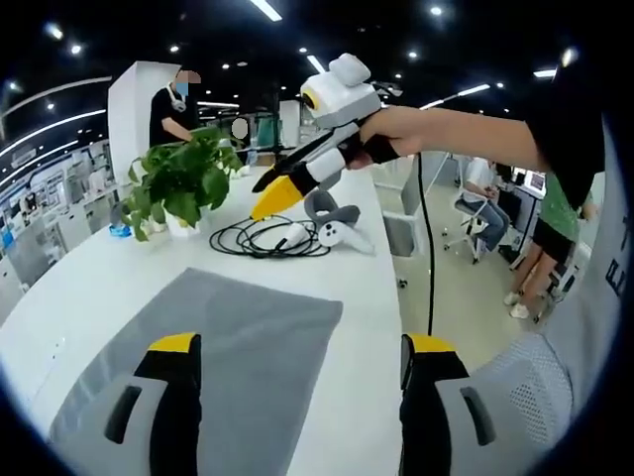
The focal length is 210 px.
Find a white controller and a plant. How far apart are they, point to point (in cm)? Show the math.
White controller: at (335, 232), depth: about 48.3 cm
Plant: at (185, 178), depth: about 41.9 cm
Difference in the image plane: about 37.4 cm
Depth difference = 48.3 - 41.9 = 6.4 cm
Straight-line distance = sqrt(difference in the image plane^2 + depth difference^2) = sqrt(37.4^2 + 6.4^2) = 37.9 cm
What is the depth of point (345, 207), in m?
0.487
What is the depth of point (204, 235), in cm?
54.8
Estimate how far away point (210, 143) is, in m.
0.474
